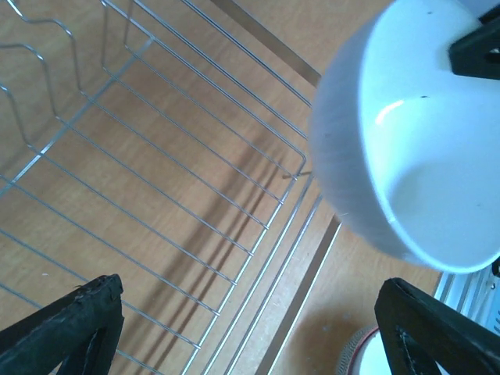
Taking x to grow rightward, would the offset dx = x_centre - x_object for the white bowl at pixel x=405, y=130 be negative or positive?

negative

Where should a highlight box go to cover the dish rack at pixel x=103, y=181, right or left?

left

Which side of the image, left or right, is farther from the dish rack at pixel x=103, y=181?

right

